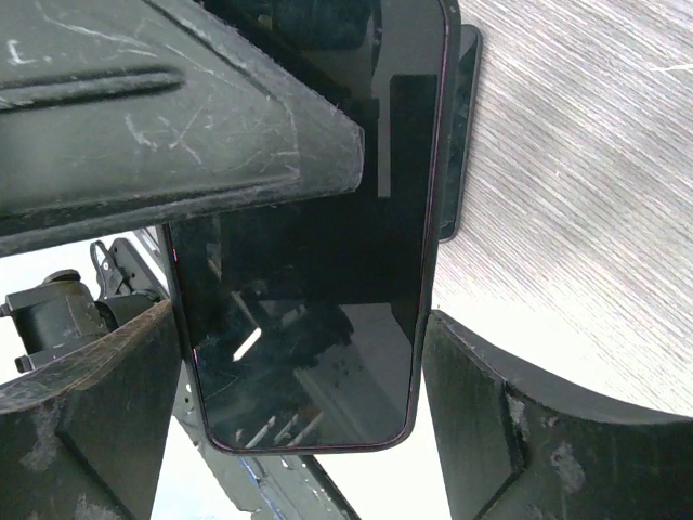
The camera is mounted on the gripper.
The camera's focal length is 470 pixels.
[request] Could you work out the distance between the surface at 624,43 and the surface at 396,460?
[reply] 321 mm
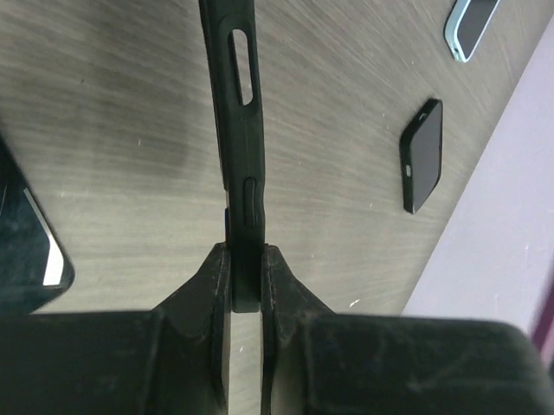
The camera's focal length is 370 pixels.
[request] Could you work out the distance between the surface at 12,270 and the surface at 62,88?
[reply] 82 mm
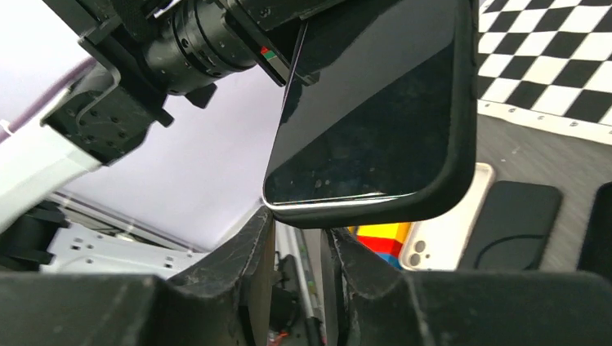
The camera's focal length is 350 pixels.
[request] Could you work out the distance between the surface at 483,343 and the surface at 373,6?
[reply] 126 mm
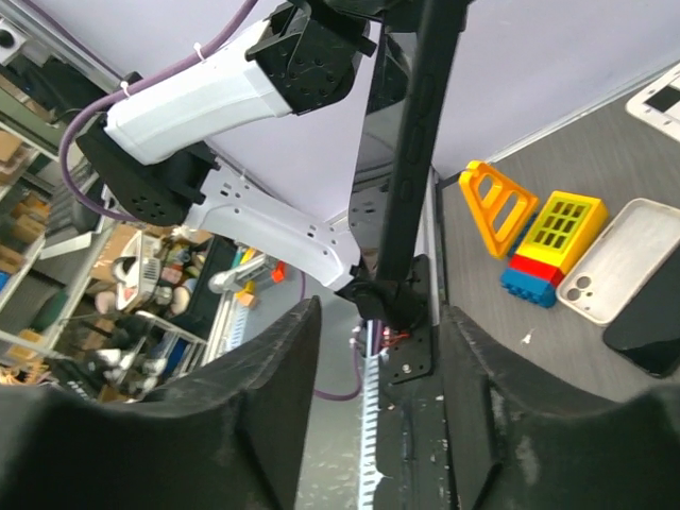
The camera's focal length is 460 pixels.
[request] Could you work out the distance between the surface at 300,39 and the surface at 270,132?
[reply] 528 mm
